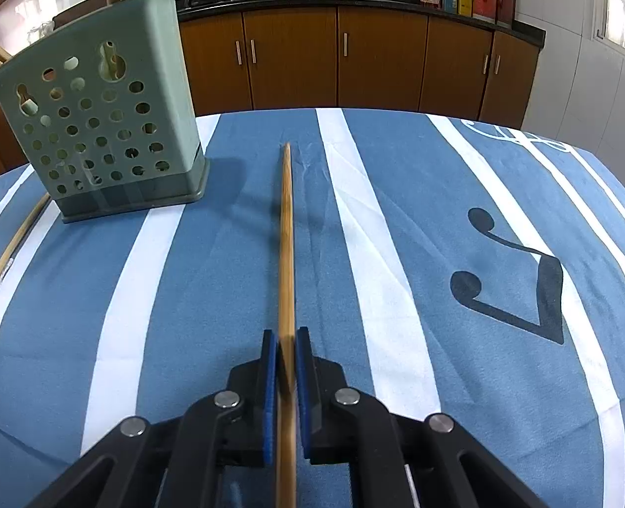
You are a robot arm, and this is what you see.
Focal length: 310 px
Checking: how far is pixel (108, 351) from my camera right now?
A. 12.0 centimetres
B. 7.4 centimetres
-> A.
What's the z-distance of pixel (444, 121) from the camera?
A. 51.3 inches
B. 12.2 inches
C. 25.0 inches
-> B.
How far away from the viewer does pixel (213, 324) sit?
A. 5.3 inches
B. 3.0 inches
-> A.
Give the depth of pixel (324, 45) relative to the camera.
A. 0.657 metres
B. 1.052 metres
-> B.
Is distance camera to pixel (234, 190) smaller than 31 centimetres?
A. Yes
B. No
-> A.
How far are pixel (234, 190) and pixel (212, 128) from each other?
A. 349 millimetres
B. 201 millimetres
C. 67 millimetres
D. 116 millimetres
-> D.
